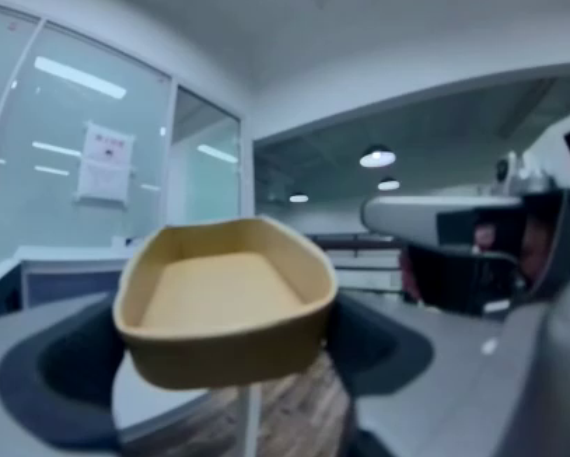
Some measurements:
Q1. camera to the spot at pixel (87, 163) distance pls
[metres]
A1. 0.80 m

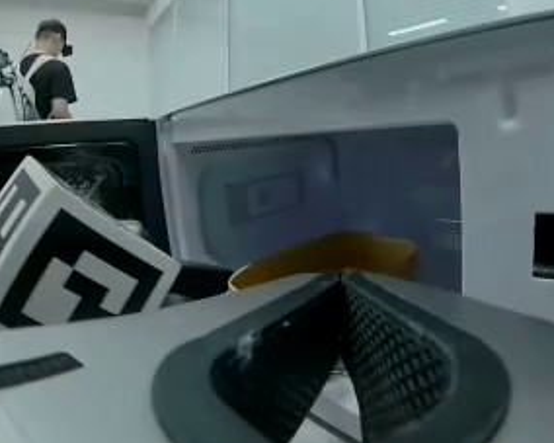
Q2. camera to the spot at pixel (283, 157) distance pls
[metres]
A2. 0.42 m

